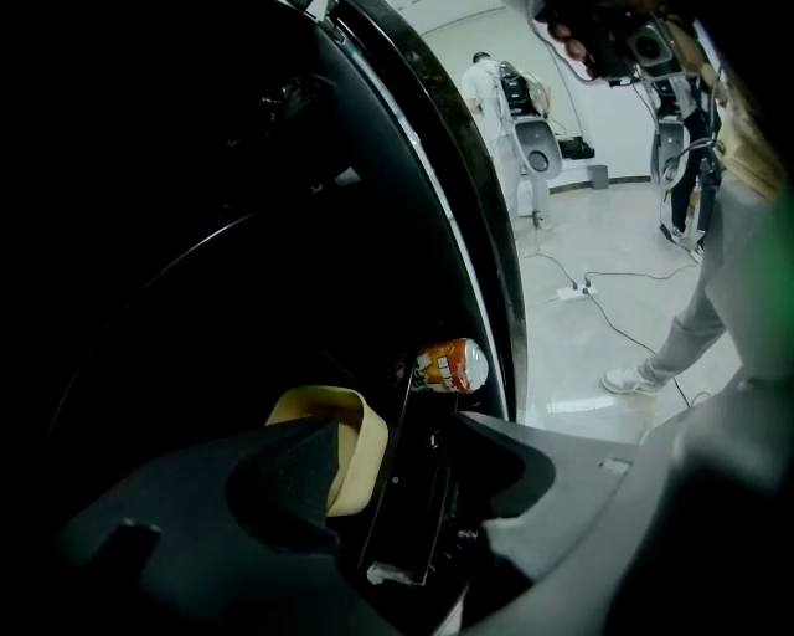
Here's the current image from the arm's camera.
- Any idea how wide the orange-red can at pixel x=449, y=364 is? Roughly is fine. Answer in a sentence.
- A gripper closing on the orange-red can at pixel x=449, y=364 needs an opening of about 6 cm.
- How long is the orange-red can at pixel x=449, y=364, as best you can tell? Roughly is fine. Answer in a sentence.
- Along its longest axis, the orange-red can at pixel x=449, y=364 measures 8 cm.
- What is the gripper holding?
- The gripper's jaws are at or around a yellow open container, though it isn't clear whether they are gripping it firmly.
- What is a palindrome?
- A palindrome is a word or phrase that reads the same forwards and backwards, such as "level".
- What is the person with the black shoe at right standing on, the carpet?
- The floor there is smooth, pale and shiny, not carpeted, and the nearest shoe is white.
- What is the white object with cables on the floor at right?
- Strip
